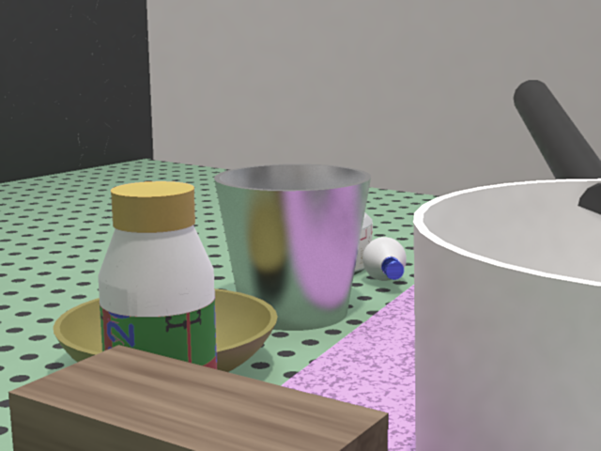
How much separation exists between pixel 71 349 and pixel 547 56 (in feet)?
13.787

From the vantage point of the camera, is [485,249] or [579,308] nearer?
[579,308]

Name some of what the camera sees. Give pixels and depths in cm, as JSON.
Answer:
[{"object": "cup", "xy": [295, 238], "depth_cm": 47.7}]

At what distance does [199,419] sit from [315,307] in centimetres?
24.6

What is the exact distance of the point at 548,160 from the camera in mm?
448

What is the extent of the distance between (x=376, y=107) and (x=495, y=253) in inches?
148.51

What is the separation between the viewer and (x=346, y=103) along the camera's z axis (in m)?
4.060

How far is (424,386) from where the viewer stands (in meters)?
0.309

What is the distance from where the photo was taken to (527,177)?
4.429 meters

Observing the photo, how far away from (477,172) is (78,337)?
4.016m

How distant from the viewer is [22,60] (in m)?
0.943

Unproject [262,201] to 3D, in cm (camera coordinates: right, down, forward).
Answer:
(-1.9, -1.2, 47.3)

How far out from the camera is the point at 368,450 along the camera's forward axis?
247 mm

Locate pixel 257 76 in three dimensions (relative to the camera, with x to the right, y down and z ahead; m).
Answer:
(-0.181, -0.629, 3.909)

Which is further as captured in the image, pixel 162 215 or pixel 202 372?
pixel 162 215

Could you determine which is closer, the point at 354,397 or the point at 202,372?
the point at 202,372

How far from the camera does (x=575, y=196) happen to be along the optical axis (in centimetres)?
39.1

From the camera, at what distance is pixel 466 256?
271 mm
